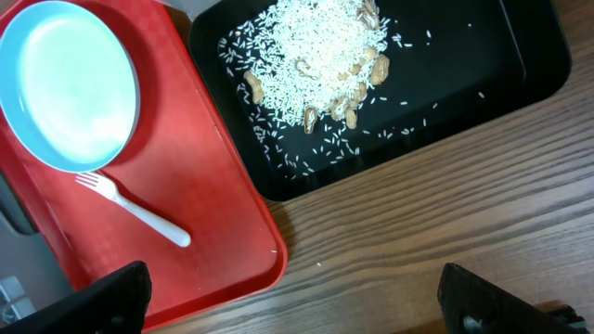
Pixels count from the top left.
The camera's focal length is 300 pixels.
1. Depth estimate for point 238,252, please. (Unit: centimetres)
About 35 centimeters
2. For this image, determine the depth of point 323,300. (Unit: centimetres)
About 34 centimeters
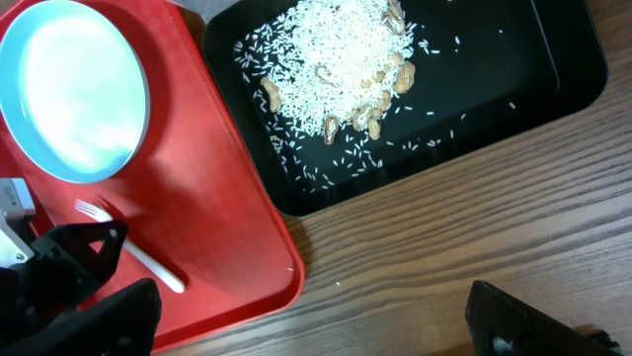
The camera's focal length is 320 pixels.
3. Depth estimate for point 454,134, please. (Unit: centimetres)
About 28 centimeters
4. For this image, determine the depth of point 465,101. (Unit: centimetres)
About 28 centimeters
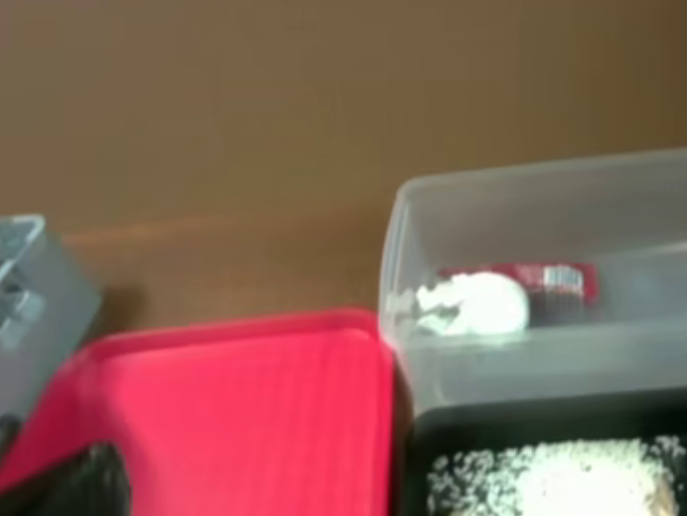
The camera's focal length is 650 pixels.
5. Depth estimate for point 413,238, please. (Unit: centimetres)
About 52 centimeters
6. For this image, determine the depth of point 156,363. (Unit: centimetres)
About 59 centimeters
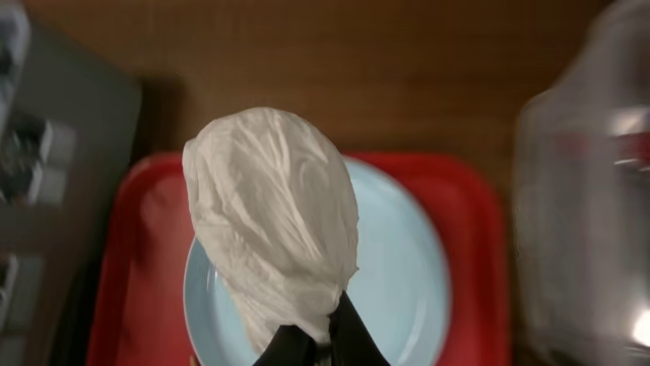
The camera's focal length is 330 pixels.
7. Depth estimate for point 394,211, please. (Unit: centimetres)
About 22 centimeters
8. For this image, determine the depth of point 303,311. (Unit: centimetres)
About 7 centimeters
